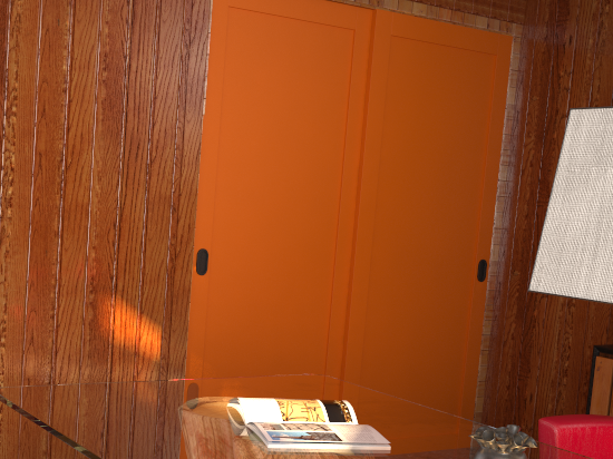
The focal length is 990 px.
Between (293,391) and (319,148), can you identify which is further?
(319,148)

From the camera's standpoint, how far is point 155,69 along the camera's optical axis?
387cm

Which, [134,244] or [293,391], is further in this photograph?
[134,244]

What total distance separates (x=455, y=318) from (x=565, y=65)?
1296 mm

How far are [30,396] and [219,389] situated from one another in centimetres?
58

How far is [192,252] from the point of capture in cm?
402

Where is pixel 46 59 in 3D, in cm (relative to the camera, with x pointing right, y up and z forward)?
(-95, 62, 360)

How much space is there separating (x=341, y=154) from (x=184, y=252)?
930mm

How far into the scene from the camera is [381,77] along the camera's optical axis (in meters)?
4.56

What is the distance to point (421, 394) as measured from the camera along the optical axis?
488cm

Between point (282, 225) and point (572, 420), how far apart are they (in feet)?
6.10

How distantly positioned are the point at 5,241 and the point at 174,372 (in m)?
0.91

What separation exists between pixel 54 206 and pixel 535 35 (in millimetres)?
2590

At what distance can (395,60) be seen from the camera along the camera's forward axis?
4.62 metres

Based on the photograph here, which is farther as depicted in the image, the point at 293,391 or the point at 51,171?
the point at 51,171

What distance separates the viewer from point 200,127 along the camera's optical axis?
13.1ft

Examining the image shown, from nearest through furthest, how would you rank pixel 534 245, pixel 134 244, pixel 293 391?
1. pixel 293 391
2. pixel 134 244
3. pixel 534 245

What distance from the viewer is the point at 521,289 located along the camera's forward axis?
16.3 feet

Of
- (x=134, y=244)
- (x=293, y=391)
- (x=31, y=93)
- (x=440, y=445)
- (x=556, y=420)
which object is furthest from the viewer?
(x=134, y=244)

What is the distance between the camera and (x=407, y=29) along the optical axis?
463 cm

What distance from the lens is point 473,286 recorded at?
5.02m

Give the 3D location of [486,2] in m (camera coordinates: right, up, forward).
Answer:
(0.84, 1.07, 4.90)

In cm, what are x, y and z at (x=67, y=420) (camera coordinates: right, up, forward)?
(-58, -46, 232)
